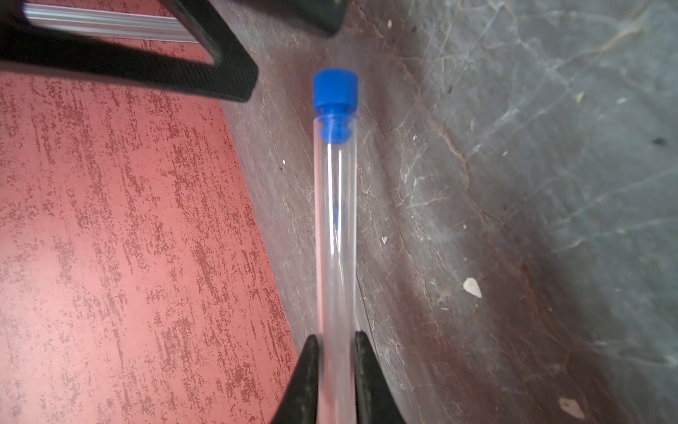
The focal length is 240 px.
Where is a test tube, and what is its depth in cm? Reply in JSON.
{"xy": [335, 83], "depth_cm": 8.0}
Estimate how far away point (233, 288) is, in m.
0.51
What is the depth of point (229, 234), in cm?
53.9
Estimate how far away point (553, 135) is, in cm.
7.6
